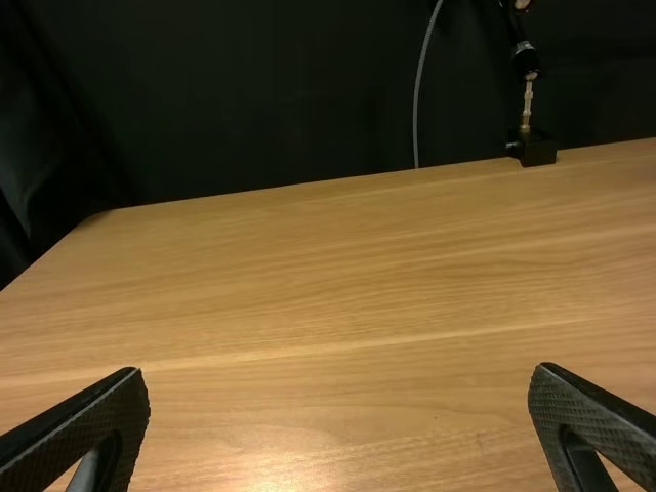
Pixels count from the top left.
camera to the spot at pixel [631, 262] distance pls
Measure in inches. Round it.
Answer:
About 14 in.
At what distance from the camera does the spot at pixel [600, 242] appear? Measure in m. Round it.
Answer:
About 0.38 m.
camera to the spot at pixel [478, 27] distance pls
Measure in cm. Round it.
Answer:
About 59 cm.
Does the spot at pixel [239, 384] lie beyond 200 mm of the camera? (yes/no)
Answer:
Yes.
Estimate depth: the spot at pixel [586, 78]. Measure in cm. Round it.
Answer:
About 63 cm.
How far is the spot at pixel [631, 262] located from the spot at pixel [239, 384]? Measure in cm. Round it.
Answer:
About 35 cm.
